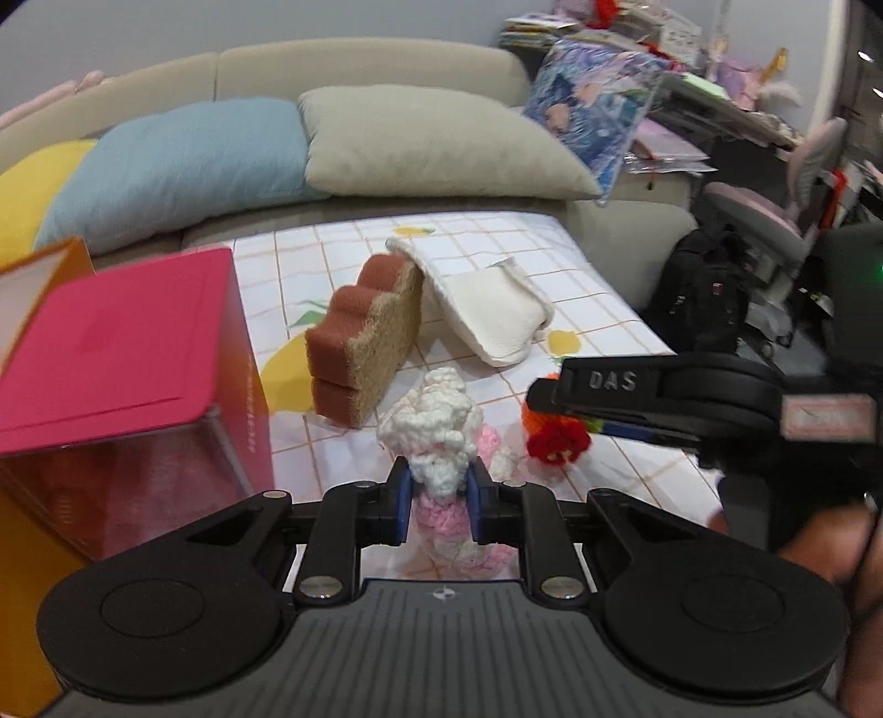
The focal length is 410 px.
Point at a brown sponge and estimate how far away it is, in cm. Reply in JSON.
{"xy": [366, 335], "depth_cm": 21.6}
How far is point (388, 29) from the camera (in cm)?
98.7
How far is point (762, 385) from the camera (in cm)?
9.5
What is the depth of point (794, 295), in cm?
105.7
